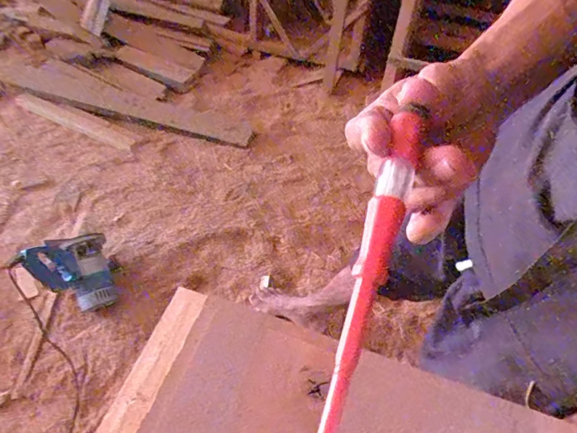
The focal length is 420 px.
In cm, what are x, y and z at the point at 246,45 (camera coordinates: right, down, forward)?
(-25.4, -103.9, 257.4)

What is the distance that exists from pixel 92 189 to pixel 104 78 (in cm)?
63.3

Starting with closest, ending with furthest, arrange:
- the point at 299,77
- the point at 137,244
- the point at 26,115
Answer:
1. the point at 137,244
2. the point at 26,115
3. the point at 299,77

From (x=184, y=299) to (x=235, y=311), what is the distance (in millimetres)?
69

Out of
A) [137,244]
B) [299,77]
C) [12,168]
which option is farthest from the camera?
[299,77]

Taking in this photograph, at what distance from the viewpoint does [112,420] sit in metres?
0.42

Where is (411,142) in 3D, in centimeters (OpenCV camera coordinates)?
(5.6, -3.4, 19.2)

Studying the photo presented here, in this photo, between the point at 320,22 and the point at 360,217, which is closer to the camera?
the point at 360,217

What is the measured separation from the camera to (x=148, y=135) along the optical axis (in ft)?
6.56

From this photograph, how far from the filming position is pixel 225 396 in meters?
0.42

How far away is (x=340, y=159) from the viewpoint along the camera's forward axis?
6.380 feet

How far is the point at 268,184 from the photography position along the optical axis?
1.79m

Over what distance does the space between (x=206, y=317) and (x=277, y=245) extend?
1029 millimetres

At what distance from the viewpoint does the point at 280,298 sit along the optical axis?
1.31 m

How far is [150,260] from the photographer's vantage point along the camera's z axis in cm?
145.3

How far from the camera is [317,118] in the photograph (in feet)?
7.04

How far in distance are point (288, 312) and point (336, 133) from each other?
111.9 centimetres

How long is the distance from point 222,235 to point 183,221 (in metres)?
0.18

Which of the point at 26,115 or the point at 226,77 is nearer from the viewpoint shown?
the point at 26,115

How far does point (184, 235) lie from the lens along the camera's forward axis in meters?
1.52

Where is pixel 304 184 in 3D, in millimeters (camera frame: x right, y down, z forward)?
(66, -134, 1790)

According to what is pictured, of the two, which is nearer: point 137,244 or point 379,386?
point 379,386

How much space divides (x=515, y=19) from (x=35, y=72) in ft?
8.01
